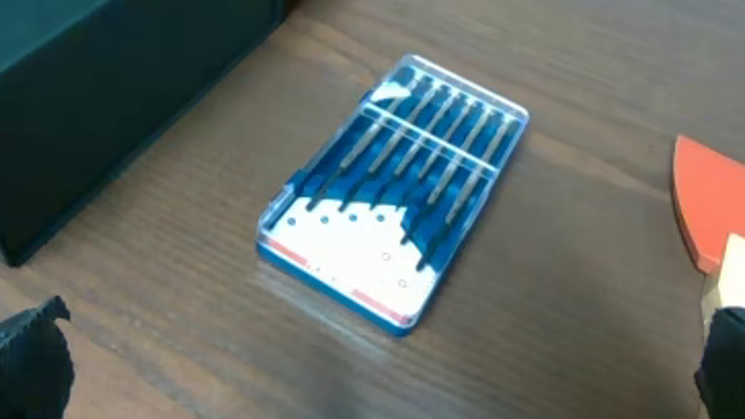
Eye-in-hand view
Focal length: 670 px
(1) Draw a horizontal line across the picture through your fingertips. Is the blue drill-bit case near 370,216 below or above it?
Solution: above
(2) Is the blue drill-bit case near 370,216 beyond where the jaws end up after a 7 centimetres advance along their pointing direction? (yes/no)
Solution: yes
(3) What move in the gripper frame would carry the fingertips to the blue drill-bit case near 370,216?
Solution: 0.5 centimetres left, 7.9 centimetres down, 16.1 centimetres forward
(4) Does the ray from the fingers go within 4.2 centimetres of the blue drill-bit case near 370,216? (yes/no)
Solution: no
